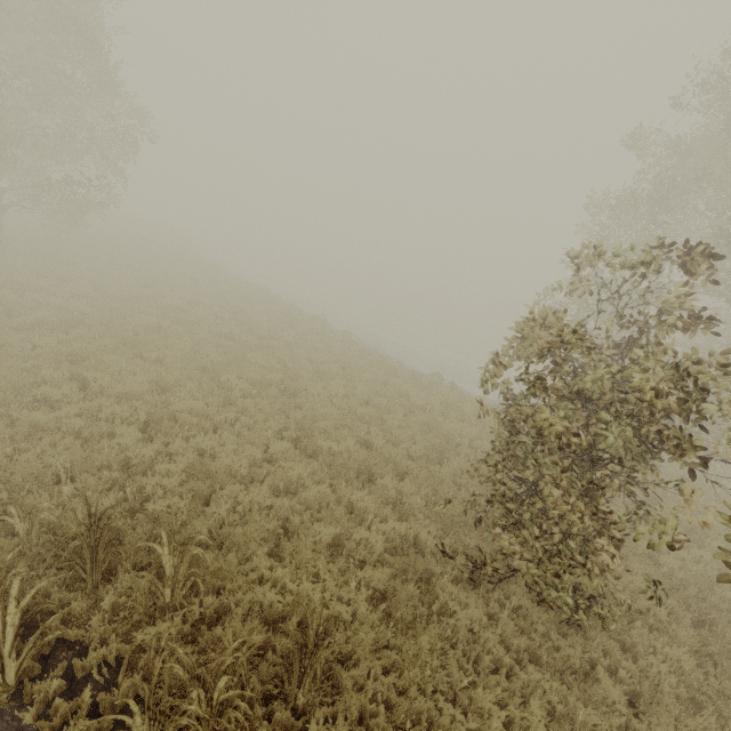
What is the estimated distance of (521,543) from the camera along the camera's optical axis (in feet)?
17.5

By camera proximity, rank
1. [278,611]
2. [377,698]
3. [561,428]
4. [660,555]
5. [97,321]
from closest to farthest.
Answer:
[561,428]
[377,698]
[278,611]
[660,555]
[97,321]

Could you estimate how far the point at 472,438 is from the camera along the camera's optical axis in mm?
11664

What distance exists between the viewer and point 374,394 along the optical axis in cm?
1235

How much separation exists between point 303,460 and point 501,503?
13.1 feet

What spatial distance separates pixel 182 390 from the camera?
9875 millimetres

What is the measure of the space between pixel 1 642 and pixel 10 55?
69.5 ft

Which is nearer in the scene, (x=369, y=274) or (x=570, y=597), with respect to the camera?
(x=570, y=597)

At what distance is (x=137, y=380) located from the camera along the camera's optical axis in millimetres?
9578

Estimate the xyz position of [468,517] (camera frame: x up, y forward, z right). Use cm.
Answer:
(-322, 772, 218)

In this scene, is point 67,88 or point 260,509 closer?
point 260,509

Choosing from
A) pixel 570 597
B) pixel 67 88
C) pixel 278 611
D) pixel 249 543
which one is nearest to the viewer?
pixel 570 597

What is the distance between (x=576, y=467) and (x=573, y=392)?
1.18m

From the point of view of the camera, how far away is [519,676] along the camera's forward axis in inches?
208

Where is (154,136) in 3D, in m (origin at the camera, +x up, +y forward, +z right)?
(12.25, 19.55, -11.27)

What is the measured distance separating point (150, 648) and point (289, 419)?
5.67m

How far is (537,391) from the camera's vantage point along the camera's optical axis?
4.36 metres

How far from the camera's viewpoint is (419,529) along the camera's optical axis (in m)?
7.27

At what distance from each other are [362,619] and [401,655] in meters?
0.67

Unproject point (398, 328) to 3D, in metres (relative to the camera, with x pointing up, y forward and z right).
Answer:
(2.69, 26.44, 2.35)

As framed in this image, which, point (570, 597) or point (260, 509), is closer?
point (570, 597)
